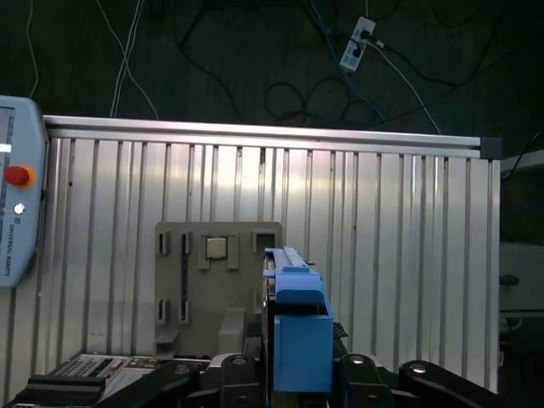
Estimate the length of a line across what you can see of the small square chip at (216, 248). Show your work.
True size ≈ 3.4 cm
Endpoints: (216, 237), (216, 258)
Size in pixels = 258 - 237 = 21 px
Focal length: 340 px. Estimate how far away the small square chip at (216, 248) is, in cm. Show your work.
Depth = focal length · true size / size in pixels = 340 · 3.4 / 21 = 55.0 cm
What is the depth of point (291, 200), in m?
0.573
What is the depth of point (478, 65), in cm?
147.3
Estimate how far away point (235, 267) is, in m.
0.546
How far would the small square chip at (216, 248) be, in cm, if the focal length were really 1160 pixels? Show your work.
Depth = focal length · true size / size in pixels = 1160 · 3.4 / 21 = 187.8 cm
